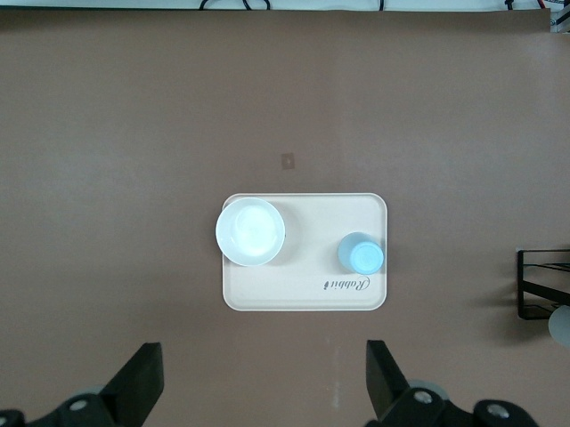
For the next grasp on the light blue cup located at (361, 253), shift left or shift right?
Pretty sure it's right.

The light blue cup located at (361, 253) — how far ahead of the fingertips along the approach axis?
Approx. 39.4 cm.

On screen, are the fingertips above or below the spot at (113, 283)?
The fingertips appear below the spot at (113, 283) in the photo.

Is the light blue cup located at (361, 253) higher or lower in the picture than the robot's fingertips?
The light blue cup located at (361, 253) is higher in the picture.

